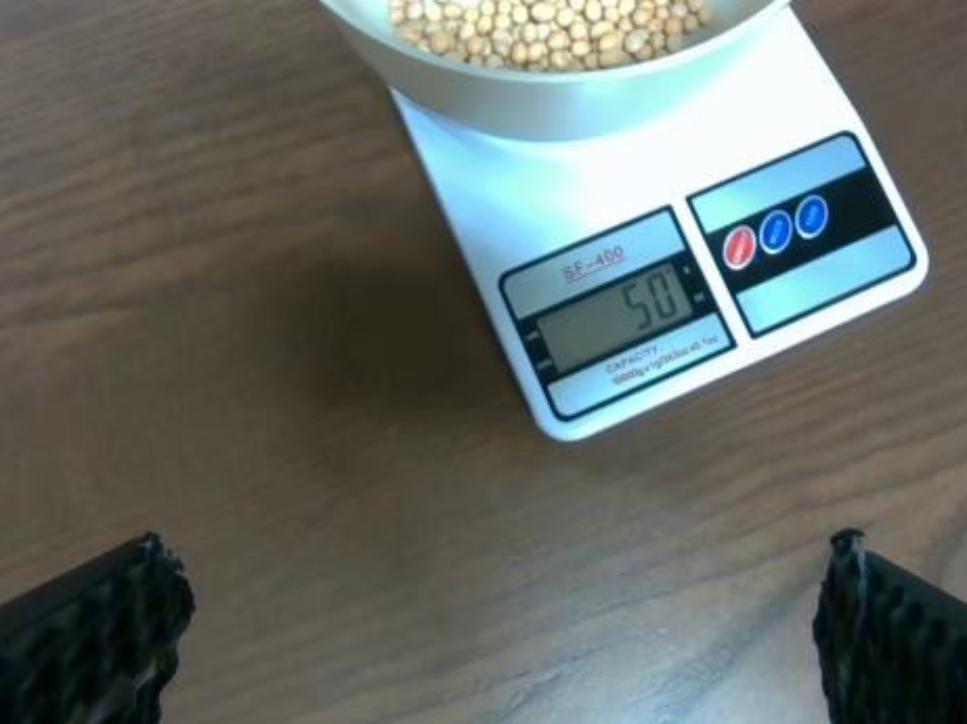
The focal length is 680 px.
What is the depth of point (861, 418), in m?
0.241
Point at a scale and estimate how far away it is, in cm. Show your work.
Location: (680, 242)
Edge pixels: (473, 273), (851, 107)
Span in pixels = sqrt((851 - 473)^2 + (273 - 107)^2) = 413 px
Real span: about 15.0 cm
Distance from the camera = focal length * real span / span in pixels = 680 * 15.0 / 413 = 24.7 cm
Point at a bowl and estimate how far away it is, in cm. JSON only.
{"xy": [531, 105], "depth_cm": 18.1}
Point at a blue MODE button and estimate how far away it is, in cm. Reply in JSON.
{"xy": [810, 217], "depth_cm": 23.9}
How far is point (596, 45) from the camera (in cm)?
23.1
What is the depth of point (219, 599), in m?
0.233
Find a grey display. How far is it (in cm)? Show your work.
Location: (619, 315)
Edge pixels: (548, 347), (683, 288)
Span in pixels = sqrt((683 - 548)^2 + (347 - 288)^2) = 147 px
Real span: about 5.1 cm
Distance from the camera = focal length * real span / span in pixels = 680 * 5.1 / 147 = 23.6 cm
